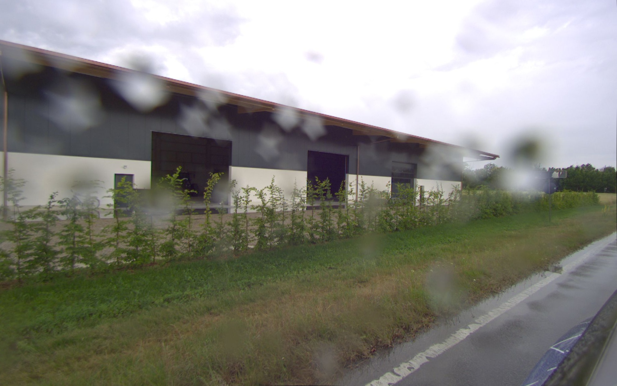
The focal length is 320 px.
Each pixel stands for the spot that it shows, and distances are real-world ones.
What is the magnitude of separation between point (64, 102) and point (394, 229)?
1943 cm

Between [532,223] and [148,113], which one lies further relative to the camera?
[148,113]

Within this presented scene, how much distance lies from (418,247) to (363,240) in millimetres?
1706

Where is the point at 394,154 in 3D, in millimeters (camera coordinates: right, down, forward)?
(11306, -4125, 39849)

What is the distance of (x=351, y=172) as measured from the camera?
34.7 metres

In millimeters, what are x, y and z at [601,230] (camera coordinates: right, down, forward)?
(10707, 1411, 11491)

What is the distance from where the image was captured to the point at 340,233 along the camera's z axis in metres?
10.1

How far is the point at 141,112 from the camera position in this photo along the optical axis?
69.0 feet

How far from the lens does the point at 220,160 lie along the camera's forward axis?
4825 cm

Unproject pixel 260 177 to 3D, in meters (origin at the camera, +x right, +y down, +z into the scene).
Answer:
(-3.77, -0.99, 27.11)

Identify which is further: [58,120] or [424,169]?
[424,169]

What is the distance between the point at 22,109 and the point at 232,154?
41.5 feet

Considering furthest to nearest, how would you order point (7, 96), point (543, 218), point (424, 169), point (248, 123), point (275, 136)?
point (424, 169) > point (275, 136) > point (248, 123) > point (543, 218) > point (7, 96)

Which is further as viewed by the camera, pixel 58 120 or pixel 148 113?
pixel 148 113

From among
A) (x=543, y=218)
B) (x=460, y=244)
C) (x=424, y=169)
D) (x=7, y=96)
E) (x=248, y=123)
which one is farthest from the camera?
(x=424, y=169)

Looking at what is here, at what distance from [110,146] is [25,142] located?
3.99m

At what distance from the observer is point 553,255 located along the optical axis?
23.2ft

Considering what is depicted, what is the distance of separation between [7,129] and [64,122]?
2.50m

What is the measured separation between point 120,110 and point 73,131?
2.86 meters

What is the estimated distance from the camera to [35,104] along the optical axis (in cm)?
1757

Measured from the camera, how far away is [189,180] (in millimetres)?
40579

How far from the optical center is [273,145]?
91.7ft

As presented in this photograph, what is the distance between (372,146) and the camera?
37026 mm
